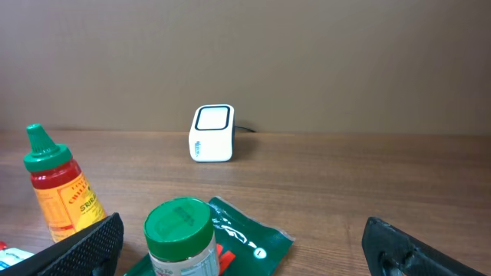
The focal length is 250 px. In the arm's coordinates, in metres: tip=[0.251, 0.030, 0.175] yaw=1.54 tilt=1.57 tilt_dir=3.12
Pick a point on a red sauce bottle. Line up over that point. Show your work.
Red sauce bottle: at (57, 188)
Going straight down, the gripper lands: below the picture
Offset right in the picture ≈ -0.199 m
Offset up in the picture ≈ 0.136 m
Picture right, in the arm's axes = (cos(yaw), sin(yaw)) = (cos(1.54), sin(1.54)) = (0.031, 1.000)
Picture up, in the arm's axes = (-sin(yaw), cos(yaw)) = (-1.000, 0.031)
Move = offset right · picture right + offset up · picture up = -0.199 · (0.031, 1.000) + 0.136 · (-1.000, 0.031) = (-0.142, -0.195) m
Goal = tip + move = (0.251, 0.030) + (-0.142, -0.195) = (0.109, -0.165) m
Distance to move = √((-0.142)² + (-0.195)²) = 0.241 m
Lined up before moving (within 0.02 m)? 0.241 ≥ 0.02, so no
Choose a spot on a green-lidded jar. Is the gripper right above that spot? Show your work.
Green-lidded jar: at (180, 238)
Going straight down, the gripper lands: below the picture
Offset right in the picture ≈ -0.062 m
Offset up in the picture ≈ 0.089 m
Picture right, in the arm's axes = (cos(yaw), sin(yaw)) = (cos(1.54), sin(1.54)) = (0.031, 1.000)
Picture up, in the arm's axes = (-sin(yaw), cos(yaw)) = (-1.000, 0.031)
Move = offset right · picture right + offset up · picture up = -0.062 · (0.031, 1.000) + 0.089 · (-1.000, 0.031) = (-0.091, -0.059) m
Goal = tip + move = (0.251, 0.030) + (-0.091, -0.059) = (0.160, -0.029) m
Distance to move = √((-0.091)² + (-0.059)²) = 0.108 m
Lined up (within 0.02 m)? 0.108 ≥ 0.02, so no
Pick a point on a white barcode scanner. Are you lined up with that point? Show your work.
White barcode scanner: at (211, 133)
Going straight down, the gripper lands: below the picture
Offset right in the picture ≈ -0.077 m
Offset up in the picture ≈ 0.392 m
Picture right, in the arm's axes = (cos(yaw), sin(yaw)) = (cos(1.54), sin(1.54)) = (0.031, 1.000)
Picture up, in the arm's axes = (-sin(yaw), cos(yaw)) = (-1.000, 0.031)
Move = offset right · picture right + offset up · picture up = -0.077 · (0.031, 1.000) + 0.392 · (-1.000, 0.031) = (-0.394, -0.065) m
Goal = tip + move = (0.251, 0.030) + (-0.394, -0.065) = (-0.143, -0.035) m
Distance to move = √((-0.394)² + (-0.065)²) = 0.399 m
Lined up (within 0.02 m)? 0.399 ≥ 0.02, so no
